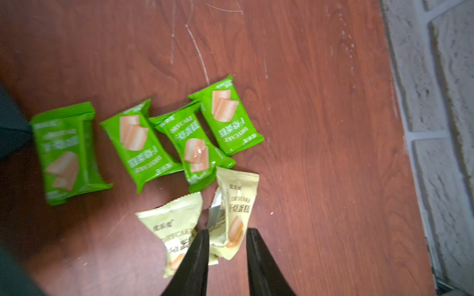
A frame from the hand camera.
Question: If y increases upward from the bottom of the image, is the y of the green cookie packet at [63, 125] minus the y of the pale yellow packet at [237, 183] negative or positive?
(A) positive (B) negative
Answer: A

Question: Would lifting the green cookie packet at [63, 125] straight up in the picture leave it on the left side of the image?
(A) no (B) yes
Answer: B

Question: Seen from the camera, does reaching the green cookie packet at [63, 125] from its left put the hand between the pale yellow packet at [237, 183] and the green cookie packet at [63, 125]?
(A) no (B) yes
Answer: A

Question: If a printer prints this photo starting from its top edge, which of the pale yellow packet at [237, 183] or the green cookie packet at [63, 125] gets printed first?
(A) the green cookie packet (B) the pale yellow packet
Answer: A

